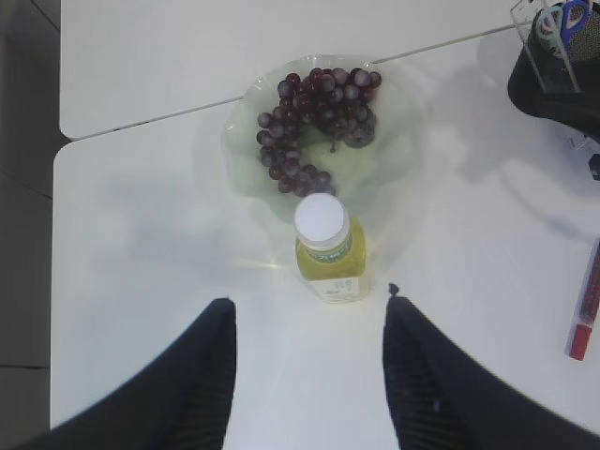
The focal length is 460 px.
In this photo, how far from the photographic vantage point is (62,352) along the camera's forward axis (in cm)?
55.6

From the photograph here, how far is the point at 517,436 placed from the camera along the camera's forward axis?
6.3cm

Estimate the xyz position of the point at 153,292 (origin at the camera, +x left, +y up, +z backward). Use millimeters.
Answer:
(179, -99, -561)

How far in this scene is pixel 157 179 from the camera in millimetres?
615

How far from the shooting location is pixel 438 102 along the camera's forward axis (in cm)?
58.6

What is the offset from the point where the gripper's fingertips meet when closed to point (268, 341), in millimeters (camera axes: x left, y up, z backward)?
(38, -116, -396)

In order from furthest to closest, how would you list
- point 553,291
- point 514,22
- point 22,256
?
point 22,256
point 514,22
point 553,291

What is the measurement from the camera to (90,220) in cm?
61.1

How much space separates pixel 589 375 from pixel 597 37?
346mm

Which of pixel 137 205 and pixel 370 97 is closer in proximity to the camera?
pixel 370 97

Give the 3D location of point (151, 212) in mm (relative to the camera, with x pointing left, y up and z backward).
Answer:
(194, -3, -599)

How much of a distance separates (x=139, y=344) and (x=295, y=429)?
0.676ft

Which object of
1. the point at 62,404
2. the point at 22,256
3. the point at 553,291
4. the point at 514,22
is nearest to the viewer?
the point at 553,291

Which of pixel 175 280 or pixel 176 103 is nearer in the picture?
pixel 175 280

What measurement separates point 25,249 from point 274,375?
2.772 ft

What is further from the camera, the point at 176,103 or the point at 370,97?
the point at 176,103

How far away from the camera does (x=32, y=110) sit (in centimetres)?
121.5

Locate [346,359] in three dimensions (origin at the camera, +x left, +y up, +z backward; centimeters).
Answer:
(-4.9, -16.1, -49.6)

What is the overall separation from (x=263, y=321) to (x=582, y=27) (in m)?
0.47

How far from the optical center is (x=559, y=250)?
0.50 metres

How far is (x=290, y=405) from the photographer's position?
0.49 metres

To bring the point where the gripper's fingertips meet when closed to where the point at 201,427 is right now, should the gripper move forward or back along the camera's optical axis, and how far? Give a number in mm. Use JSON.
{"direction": "back", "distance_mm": 34}

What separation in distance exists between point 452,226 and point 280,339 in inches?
9.16

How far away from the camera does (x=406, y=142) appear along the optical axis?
52.0 cm

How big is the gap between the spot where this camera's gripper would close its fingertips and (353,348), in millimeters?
400

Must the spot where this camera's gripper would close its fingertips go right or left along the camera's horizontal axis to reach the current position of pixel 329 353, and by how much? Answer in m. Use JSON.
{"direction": "right", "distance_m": 0.029}

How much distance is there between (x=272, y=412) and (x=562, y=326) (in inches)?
12.28
